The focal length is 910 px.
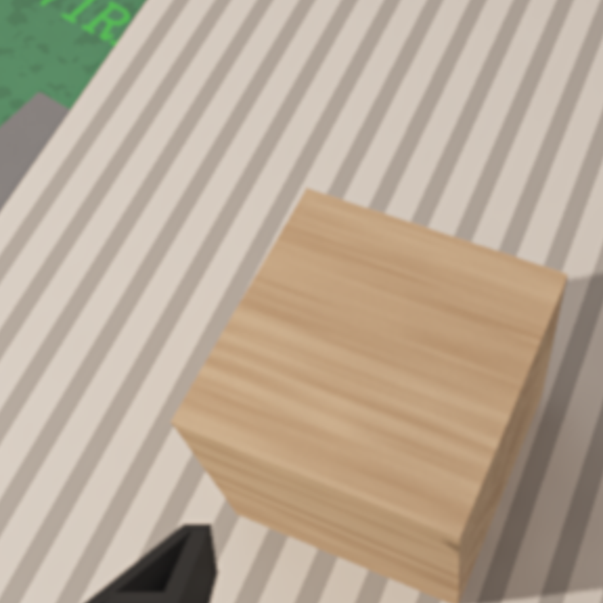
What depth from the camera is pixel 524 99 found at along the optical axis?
9.37 inches

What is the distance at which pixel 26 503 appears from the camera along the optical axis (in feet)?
0.658

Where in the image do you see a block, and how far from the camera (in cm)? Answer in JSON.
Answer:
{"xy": [375, 390], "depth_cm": 14.7}

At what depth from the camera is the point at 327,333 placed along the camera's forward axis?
0.153m

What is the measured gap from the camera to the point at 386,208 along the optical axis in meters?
0.226

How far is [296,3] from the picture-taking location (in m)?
0.267

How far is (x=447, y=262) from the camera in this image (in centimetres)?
15.7
